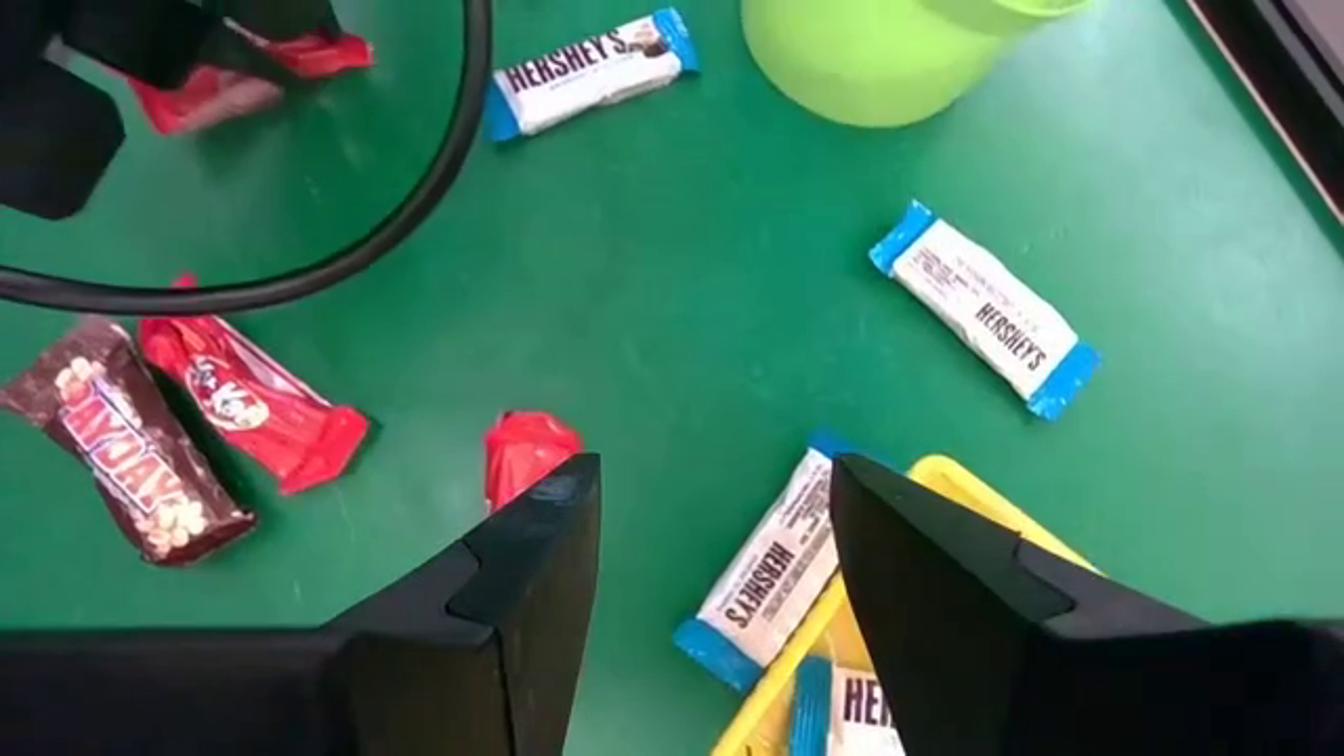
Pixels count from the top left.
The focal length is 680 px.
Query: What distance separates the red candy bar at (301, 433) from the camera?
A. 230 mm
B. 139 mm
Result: A
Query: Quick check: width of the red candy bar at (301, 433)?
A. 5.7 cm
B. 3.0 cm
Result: B
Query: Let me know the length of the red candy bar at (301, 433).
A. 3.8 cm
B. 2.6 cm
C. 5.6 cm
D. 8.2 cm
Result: D
